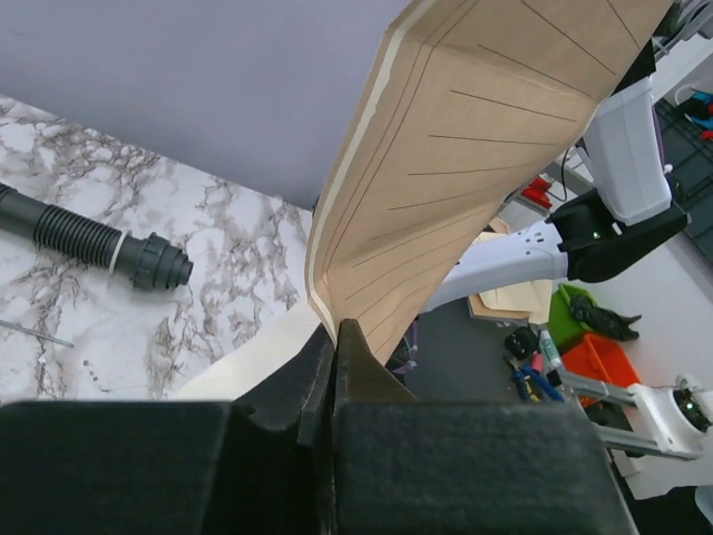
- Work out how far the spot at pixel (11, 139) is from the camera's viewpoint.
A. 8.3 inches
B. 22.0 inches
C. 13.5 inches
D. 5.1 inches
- B
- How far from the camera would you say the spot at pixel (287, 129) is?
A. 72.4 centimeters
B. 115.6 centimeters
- A
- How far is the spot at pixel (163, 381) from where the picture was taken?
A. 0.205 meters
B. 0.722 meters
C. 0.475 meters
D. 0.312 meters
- C
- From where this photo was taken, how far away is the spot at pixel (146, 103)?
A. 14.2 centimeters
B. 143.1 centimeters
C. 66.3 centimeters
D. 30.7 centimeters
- C
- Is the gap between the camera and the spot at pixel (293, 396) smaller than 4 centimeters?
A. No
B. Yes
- A
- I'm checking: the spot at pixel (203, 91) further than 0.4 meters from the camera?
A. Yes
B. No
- A
